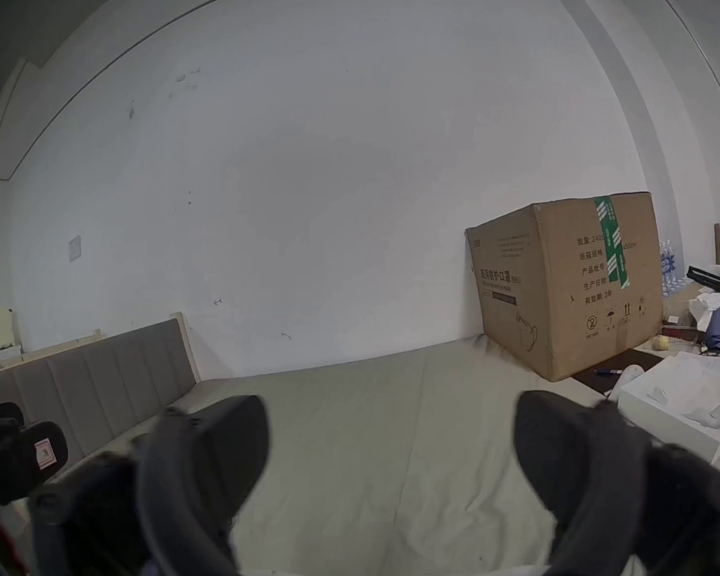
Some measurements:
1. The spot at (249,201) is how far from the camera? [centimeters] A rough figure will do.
124cm
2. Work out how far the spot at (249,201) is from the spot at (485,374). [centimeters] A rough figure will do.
125cm
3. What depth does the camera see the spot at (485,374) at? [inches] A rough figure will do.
31in
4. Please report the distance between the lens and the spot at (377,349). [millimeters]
1258mm
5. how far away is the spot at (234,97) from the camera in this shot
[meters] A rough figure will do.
1.20m
